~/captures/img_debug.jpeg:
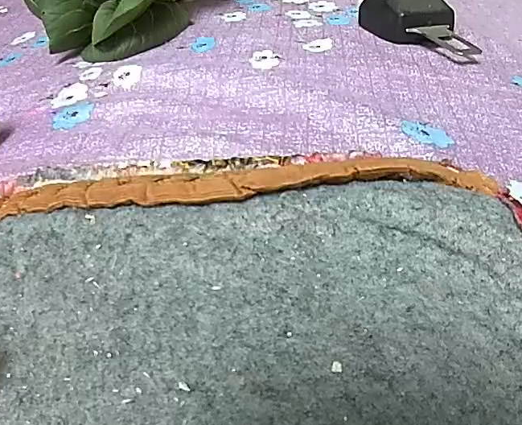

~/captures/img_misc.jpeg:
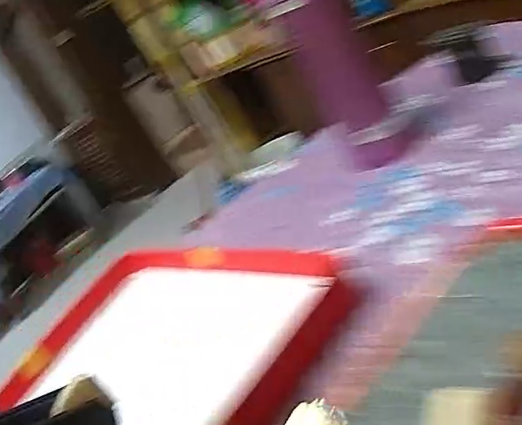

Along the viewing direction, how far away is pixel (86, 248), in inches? 151.5
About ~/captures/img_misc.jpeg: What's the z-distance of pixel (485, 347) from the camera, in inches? 8.0
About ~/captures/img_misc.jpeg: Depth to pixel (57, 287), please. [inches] 134.8
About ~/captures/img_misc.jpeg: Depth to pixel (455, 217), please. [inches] 12.4
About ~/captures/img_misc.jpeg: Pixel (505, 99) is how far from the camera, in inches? 17.3
